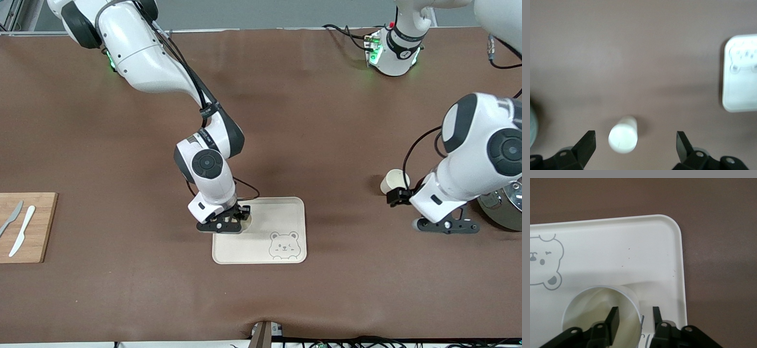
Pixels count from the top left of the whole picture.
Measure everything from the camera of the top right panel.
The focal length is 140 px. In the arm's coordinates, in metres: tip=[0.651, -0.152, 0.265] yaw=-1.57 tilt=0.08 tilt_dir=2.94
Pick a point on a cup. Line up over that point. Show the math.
Cup: at (622, 136)
Spot straight below the gripper: (642, 92)
Gap right in the picture ≈ -0.053 m
Gap up in the picture ≈ -0.106 m
Picture right, in the arm's axes = (cos(yaw), sin(yaw)) = (cos(-1.57), sin(-1.57)) = (0.001, -1.000)
Picture up, in the arm's axes = (-sin(yaw), cos(yaw)) = (1.000, 0.001)
Move = gap right × picture right + gap up × picture up = -0.053 × (0.001, -1.000) + (-0.106) × (1.000, 0.001) = (-0.106, 0.053) m
Goal = tip + move = (0.651, -0.152) + (-0.106, 0.053) = (0.545, -0.099) m
Distance to move = √((-0.106)² + 0.053²) = 0.119 m
Lined up to begin with (within 0.02 m)? 0.119 ≥ 0.02, so no
